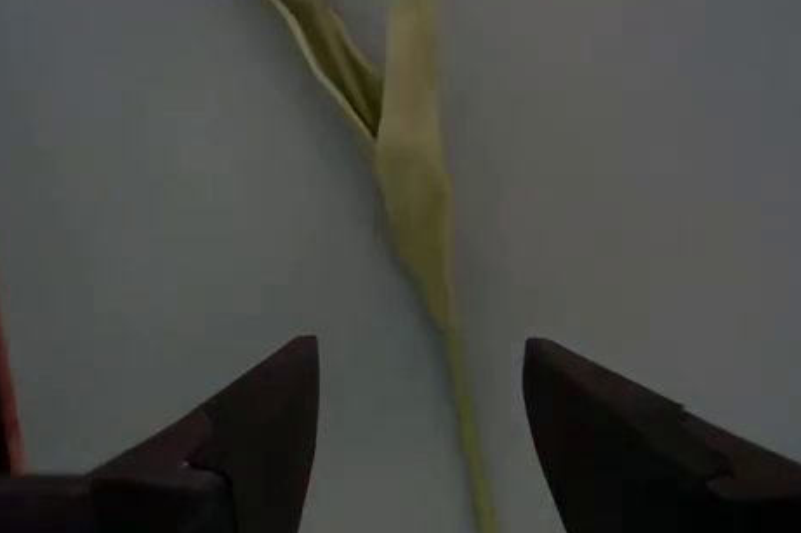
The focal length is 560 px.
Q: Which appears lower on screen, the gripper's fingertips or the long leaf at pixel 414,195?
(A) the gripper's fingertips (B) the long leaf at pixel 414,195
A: (A) the gripper's fingertips
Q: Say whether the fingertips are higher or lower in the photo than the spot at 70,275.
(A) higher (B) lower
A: (B) lower
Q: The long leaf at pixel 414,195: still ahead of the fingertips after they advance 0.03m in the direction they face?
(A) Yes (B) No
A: (A) Yes
